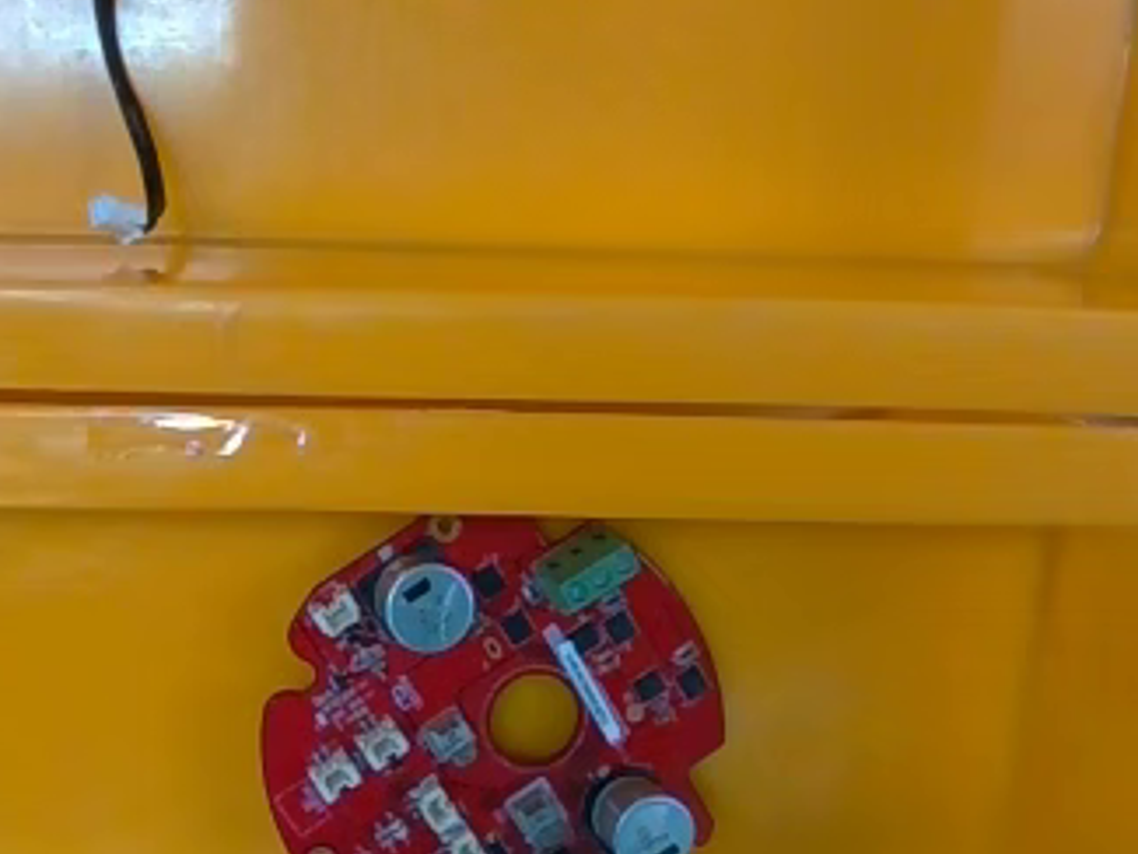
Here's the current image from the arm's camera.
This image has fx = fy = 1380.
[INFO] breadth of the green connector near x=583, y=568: 0.02 metres
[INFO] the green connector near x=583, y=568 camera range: 0.25 metres
